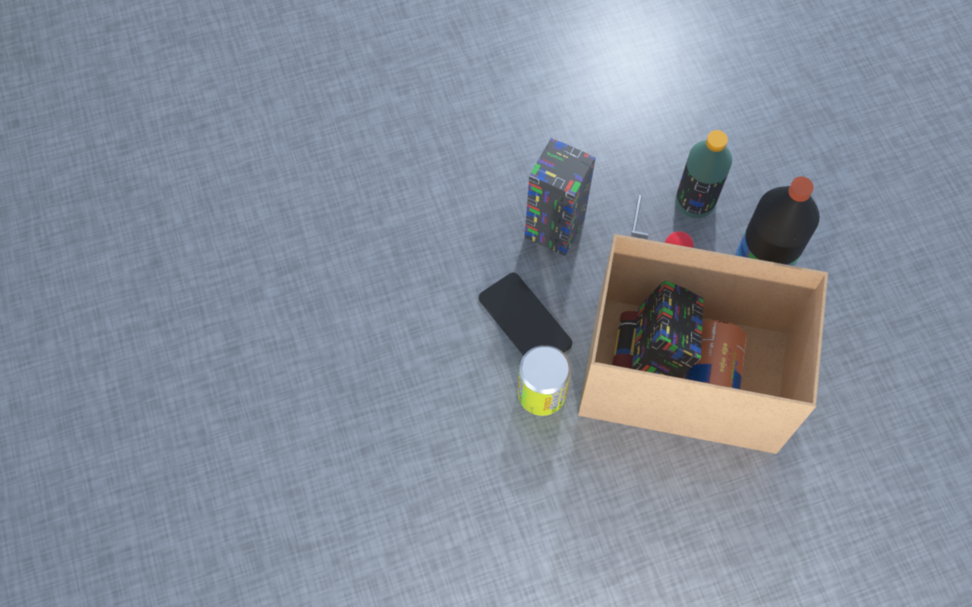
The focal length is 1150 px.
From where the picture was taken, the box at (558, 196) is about 1.7 m away.
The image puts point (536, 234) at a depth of 1.8 m.
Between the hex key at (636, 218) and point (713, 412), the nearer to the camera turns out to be point (713, 412).
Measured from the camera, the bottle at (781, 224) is 1.6 m away.
